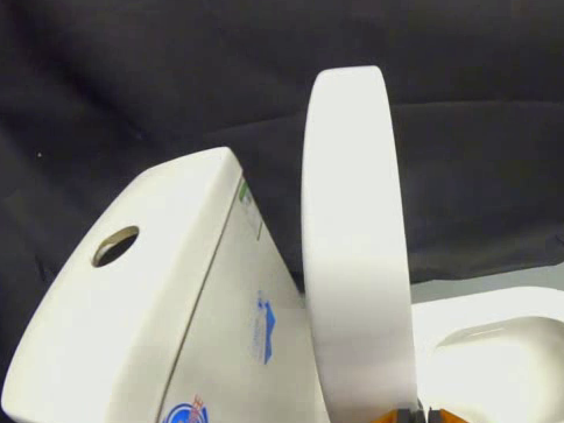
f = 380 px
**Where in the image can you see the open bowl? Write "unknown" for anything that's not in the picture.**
[531, 372]

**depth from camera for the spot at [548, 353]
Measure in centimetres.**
45.1 cm

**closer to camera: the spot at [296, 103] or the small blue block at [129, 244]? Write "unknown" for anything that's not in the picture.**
unknown

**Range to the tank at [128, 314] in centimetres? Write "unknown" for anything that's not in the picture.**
20.0 cm

